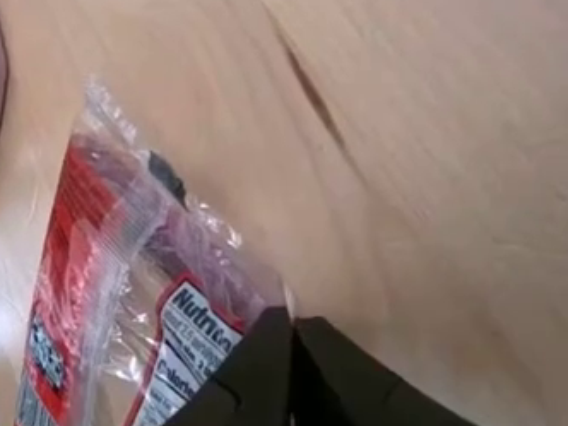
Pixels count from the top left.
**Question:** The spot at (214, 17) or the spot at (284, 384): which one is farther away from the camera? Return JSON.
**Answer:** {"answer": "spot at (214, 17)"}

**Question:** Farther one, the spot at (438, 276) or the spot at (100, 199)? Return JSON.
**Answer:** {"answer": "spot at (100, 199)"}

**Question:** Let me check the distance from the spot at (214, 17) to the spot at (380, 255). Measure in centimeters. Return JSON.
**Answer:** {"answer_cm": 5.8}

